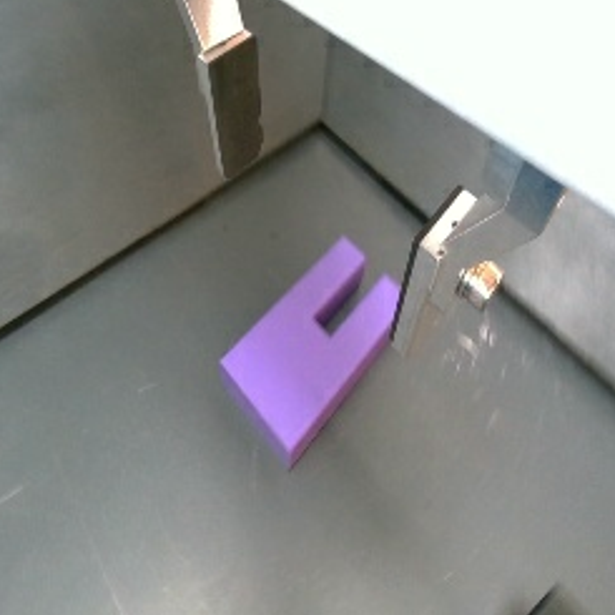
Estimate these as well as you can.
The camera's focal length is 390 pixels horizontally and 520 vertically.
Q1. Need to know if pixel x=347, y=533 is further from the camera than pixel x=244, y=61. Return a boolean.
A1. True

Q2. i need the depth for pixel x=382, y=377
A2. It's about 9.0 inches away.

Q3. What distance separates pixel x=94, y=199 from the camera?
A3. I'd say 9.1 inches.

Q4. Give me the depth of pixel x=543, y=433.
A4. I'd say 8.7 inches.

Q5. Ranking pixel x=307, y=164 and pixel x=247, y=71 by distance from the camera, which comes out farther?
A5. pixel x=307, y=164

